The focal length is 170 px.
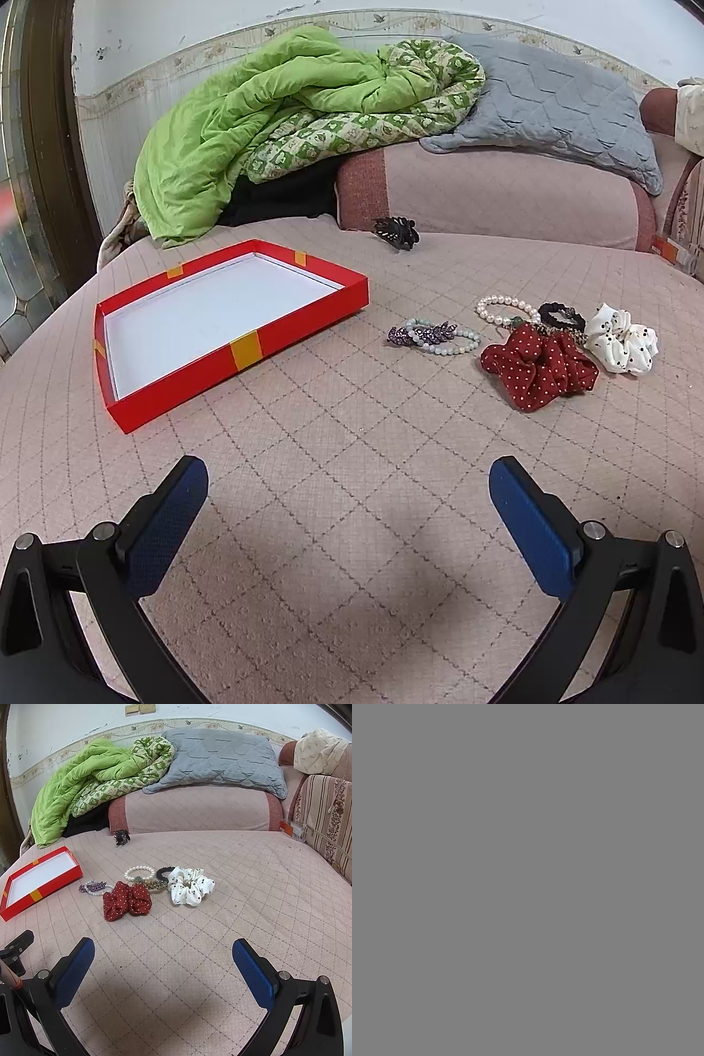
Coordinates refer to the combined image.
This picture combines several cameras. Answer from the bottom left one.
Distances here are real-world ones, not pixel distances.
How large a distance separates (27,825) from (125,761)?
0.984 metres

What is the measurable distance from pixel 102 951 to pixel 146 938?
0.073 m

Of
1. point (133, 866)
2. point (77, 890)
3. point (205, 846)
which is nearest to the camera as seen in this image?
point (77, 890)

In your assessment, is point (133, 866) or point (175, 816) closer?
point (133, 866)

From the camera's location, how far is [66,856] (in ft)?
1.625

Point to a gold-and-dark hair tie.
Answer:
[150,884]

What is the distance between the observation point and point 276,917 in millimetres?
260

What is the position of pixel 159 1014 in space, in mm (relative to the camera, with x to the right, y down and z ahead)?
(-16, 149, 141)

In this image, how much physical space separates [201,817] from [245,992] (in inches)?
24.73

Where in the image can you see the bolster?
(193, 811)

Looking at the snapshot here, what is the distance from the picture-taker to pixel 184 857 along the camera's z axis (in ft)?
1.465

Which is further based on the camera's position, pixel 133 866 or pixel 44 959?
pixel 133 866

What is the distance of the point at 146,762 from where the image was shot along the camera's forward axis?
0.564 m

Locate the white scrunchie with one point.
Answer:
(188, 885)

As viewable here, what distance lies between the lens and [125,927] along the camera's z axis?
258 millimetres

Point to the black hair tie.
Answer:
(163, 872)

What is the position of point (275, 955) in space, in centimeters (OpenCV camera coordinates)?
(15.0, 10.8, 19.6)

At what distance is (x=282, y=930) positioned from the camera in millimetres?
232

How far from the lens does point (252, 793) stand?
61.9 centimetres

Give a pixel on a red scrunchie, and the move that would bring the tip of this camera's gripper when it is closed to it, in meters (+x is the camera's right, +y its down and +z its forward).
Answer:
[126, 901], offset (-0.074, -0.009, 0.145)

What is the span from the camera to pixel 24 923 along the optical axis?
0.245 meters

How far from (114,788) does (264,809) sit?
65.3 centimetres
